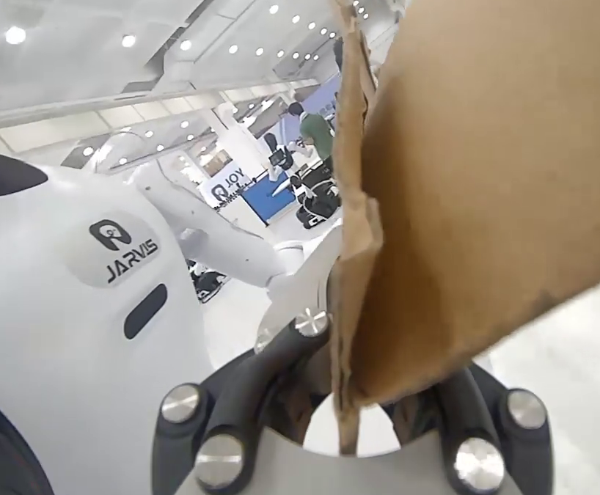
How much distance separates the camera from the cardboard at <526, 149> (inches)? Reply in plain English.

1.8 inches from the camera.

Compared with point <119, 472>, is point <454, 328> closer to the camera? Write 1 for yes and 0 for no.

1

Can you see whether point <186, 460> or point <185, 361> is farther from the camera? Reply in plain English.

That would be point <185, 361>.

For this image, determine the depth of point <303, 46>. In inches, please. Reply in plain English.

242.4 inches, roughly.

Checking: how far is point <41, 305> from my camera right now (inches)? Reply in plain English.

I'd say 10.5 inches.

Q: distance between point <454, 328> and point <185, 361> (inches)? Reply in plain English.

Estimated: 14.6 inches.

